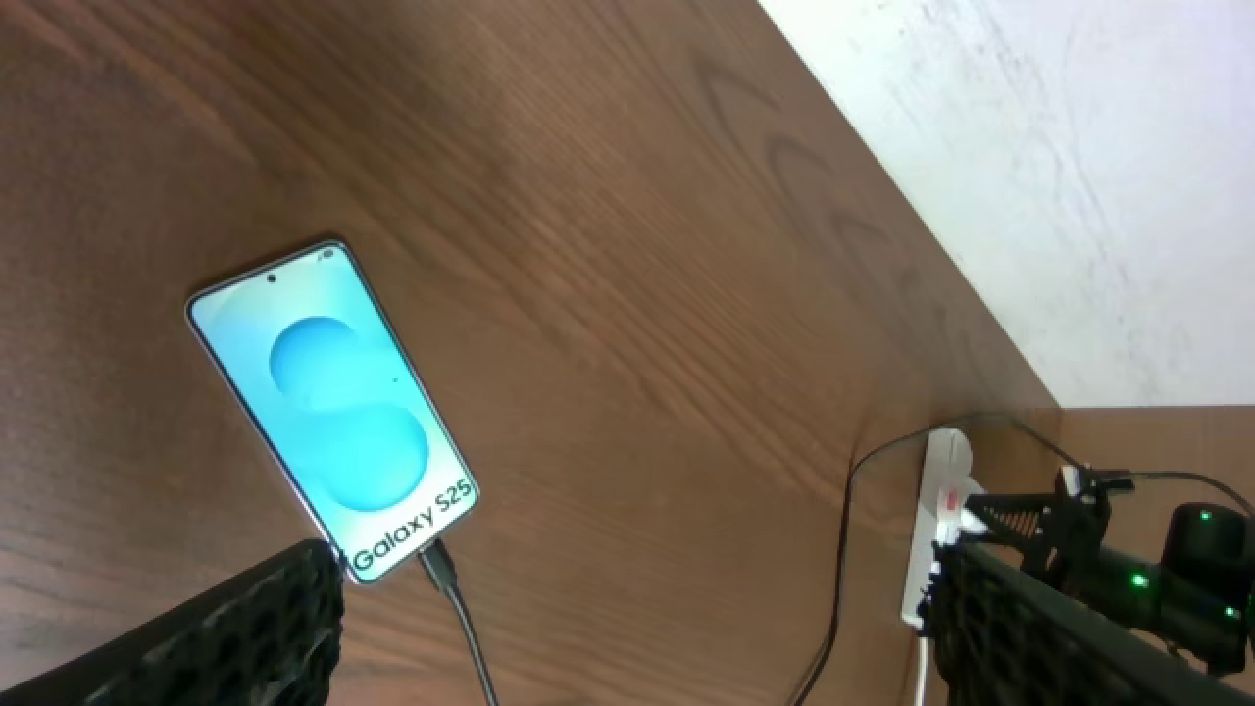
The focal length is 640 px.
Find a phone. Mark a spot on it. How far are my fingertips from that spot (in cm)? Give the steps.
Where the fingertips would meet: pixel (626, 579), depth ~ 9.5 cm
Phone: pixel (289, 324), depth ~ 26.7 cm
Forward = object depth - fingertip depth = 26.7 - 9.5 = 17.2 cm
Right of the fingertips ~ -14.4 cm
Down from the fingertips ~ -4.6 cm
Distance = sqrt(forward**2 + right**2 + down**2) = sqrt(17.2**2 + (-14.4)**2 + (-4.6)**2) = 22.9 cm
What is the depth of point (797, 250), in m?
0.540
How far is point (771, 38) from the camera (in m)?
0.529
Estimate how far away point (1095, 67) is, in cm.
49.6
